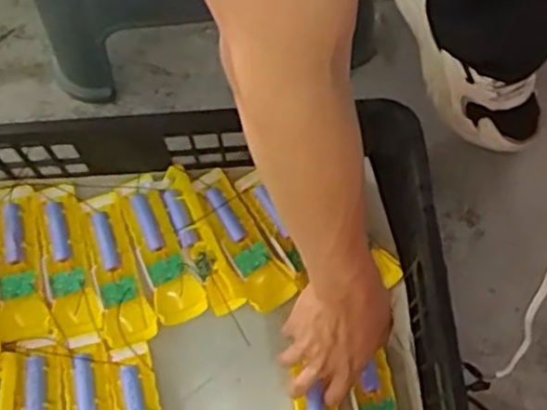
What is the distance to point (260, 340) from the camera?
2.325 ft

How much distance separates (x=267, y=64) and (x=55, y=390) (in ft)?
1.513

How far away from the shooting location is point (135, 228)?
2.368 feet

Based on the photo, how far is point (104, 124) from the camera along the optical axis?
643 mm

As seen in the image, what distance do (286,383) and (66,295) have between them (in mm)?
238

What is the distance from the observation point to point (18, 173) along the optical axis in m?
0.722

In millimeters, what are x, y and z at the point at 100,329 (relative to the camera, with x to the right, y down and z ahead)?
(-168, 122, 684)

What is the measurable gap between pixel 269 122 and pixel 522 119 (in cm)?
48.5

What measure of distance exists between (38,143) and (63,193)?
8.8 cm

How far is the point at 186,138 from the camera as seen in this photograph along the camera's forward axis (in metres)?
0.680

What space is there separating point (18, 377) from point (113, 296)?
0.113m

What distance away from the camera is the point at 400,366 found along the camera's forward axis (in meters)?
0.687

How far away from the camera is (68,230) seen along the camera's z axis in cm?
71.3

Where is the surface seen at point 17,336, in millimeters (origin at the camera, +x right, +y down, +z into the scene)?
(-249, 128, 685)

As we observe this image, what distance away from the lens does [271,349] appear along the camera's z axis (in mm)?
707

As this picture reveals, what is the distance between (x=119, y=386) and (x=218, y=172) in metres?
0.241

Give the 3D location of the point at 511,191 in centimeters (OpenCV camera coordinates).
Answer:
(27.6, -1.5, 77.0)

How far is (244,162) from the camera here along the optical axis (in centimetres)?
75.3
